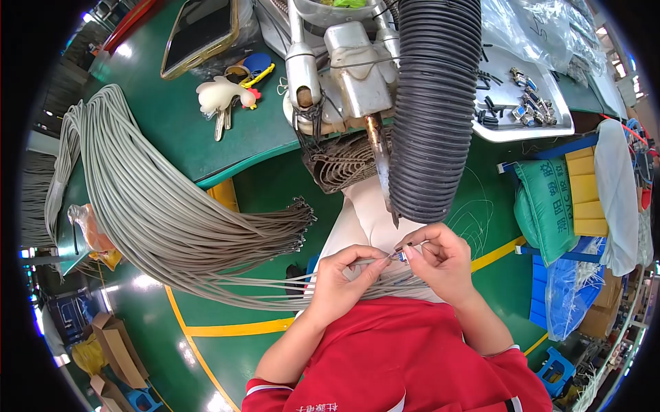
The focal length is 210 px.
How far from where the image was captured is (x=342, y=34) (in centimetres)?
9.6

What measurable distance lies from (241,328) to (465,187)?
130.1 centimetres

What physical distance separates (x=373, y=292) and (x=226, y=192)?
751mm

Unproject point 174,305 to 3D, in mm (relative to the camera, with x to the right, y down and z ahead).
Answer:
(-1019, 553, 861)

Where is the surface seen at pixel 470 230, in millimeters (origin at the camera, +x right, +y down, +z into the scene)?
(612, 88, 900)

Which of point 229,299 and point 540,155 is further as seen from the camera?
point 540,155

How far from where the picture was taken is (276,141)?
0.171m

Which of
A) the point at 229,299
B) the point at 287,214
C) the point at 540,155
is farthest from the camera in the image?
the point at 540,155

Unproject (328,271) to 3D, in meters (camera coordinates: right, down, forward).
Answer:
(-0.018, 0.067, 0.232)

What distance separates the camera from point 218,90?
0.467ft

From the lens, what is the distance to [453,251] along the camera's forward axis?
0.203 m

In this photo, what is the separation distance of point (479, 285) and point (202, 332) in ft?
5.209

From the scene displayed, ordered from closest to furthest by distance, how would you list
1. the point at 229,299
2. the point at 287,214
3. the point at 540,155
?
the point at 229,299 → the point at 287,214 → the point at 540,155

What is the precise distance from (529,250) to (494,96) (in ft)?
3.606

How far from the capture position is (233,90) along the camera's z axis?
0.490 ft

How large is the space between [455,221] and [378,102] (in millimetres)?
944

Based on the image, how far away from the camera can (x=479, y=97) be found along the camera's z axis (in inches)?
6.80

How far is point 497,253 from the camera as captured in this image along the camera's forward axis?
896 millimetres

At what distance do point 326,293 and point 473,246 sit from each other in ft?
3.088

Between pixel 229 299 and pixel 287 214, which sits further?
pixel 287 214

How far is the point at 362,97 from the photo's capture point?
0.122m

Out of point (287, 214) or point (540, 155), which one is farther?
point (540, 155)

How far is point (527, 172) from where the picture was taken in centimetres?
64.7
